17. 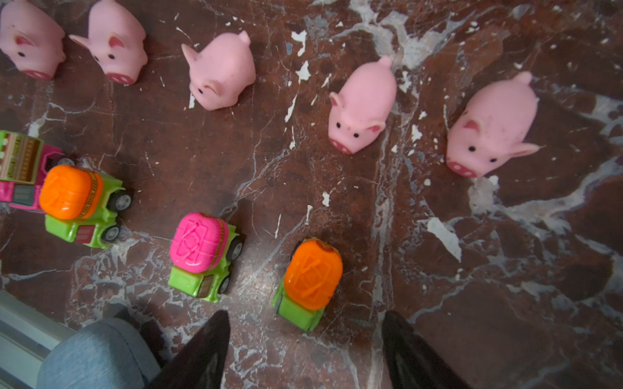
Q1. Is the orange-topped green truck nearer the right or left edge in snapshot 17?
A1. Left

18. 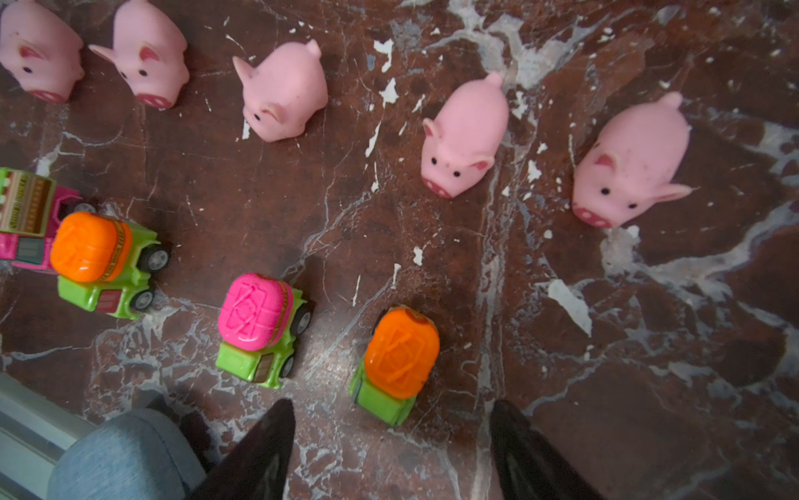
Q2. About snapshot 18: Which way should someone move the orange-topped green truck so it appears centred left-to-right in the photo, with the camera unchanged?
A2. Right

